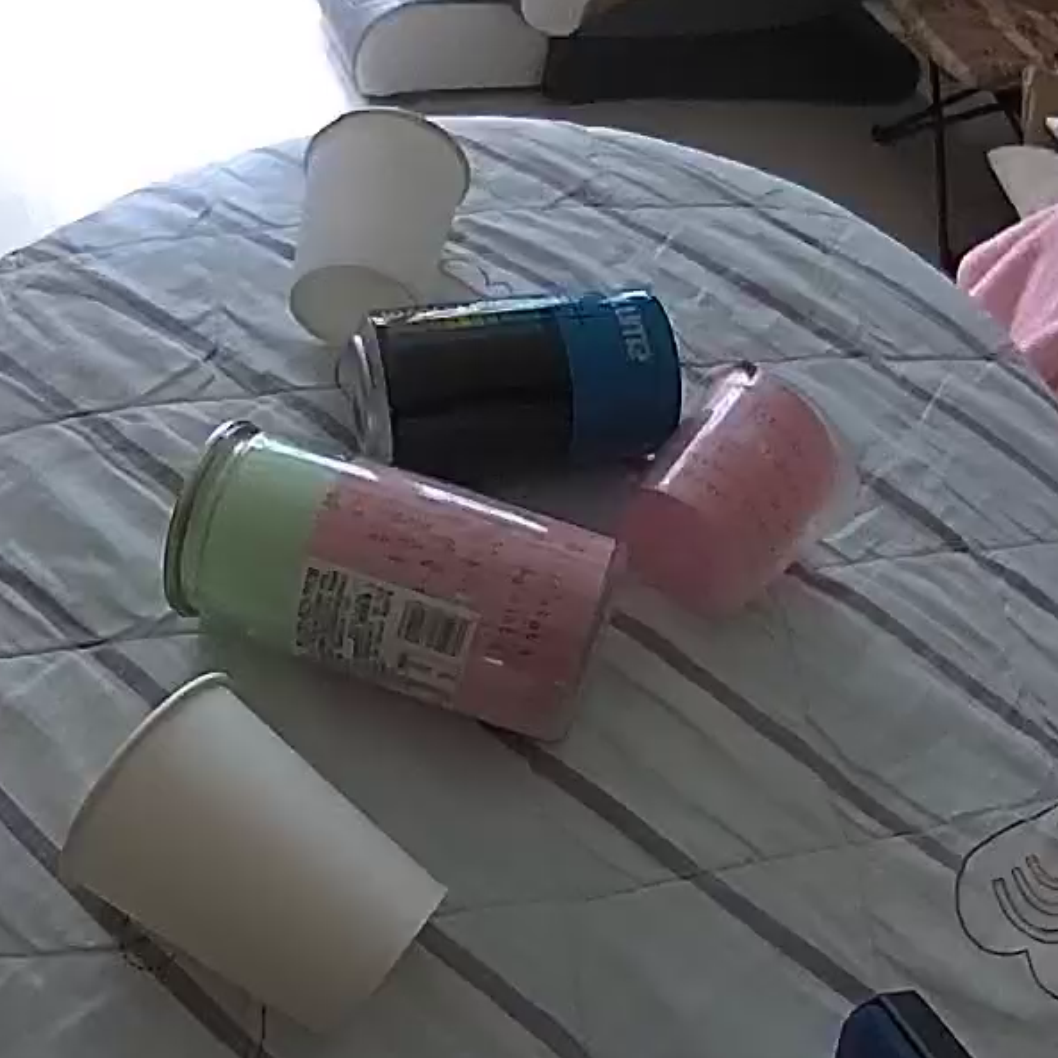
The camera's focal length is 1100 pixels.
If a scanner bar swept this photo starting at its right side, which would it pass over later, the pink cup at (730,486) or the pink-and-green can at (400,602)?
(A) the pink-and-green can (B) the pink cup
(A) the pink-and-green can
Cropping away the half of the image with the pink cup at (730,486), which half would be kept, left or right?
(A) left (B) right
(A) left
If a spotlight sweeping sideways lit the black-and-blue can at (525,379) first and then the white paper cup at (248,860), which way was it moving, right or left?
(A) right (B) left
(B) left
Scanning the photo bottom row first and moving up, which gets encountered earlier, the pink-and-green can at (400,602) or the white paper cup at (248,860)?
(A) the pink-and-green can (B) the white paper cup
(B) the white paper cup
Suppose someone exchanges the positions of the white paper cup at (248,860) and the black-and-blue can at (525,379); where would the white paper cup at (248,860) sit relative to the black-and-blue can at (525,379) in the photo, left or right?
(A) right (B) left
(A) right
